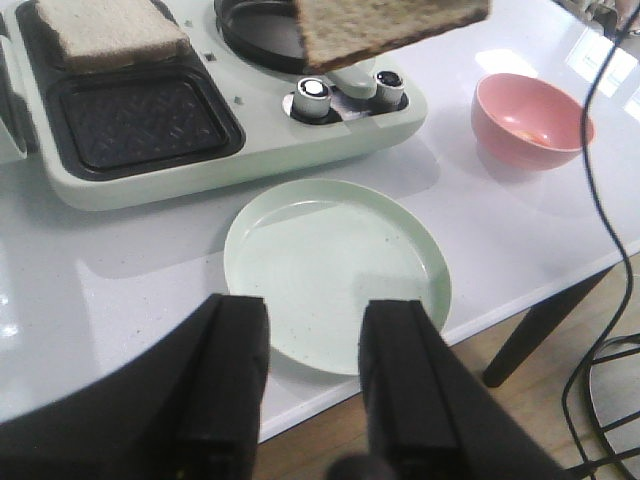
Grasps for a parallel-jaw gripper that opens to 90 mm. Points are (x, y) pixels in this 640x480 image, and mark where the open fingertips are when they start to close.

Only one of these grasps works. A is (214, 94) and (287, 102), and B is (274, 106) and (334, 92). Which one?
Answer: B

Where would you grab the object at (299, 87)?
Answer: [[282, 96], [339, 111]]

